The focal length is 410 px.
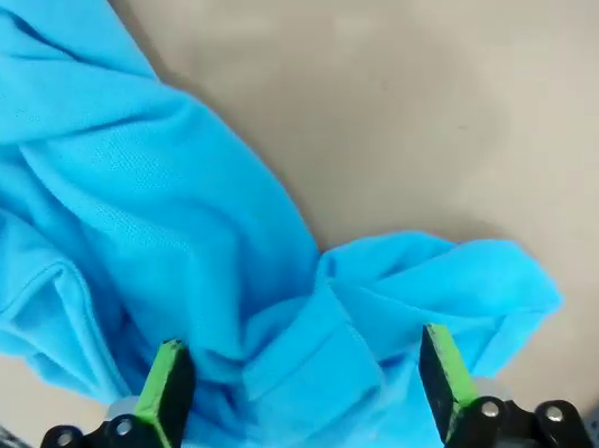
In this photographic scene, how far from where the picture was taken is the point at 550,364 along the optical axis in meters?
0.20

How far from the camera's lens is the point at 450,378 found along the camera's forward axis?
3.94 inches

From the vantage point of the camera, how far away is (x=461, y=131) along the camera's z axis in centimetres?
15.8

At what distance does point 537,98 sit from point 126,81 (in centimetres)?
16.3

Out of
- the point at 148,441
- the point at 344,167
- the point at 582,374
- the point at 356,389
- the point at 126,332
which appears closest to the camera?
the point at 148,441

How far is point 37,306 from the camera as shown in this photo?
0.13m

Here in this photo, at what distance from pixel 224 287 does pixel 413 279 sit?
0.07 m

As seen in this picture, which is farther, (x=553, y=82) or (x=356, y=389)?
(x=553, y=82)

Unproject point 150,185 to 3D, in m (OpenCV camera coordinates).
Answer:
(-0.050, -0.014, 0.133)

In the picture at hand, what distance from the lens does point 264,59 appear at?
0.15 metres

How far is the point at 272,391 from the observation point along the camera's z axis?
0.420ft

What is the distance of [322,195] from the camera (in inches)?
6.70

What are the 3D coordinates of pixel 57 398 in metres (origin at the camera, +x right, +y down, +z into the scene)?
(-0.167, 0.115, 0.226)

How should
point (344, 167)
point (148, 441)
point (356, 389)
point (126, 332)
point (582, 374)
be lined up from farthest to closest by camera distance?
point (582, 374) > point (344, 167) > point (126, 332) > point (356, 389) > point (148, 441)

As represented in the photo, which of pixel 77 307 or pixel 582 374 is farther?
pixel 582 374

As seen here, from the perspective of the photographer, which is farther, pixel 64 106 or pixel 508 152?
pixel 508 152

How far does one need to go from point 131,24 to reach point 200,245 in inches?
3.82

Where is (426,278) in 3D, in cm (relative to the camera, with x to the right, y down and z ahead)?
(4.8, 2.0, 14.8)

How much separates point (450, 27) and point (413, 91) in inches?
1.23

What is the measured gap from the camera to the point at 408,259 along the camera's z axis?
0.509 ft

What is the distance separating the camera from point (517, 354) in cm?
20.1

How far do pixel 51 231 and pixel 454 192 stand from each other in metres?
0.16

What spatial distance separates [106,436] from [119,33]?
13.0 cm
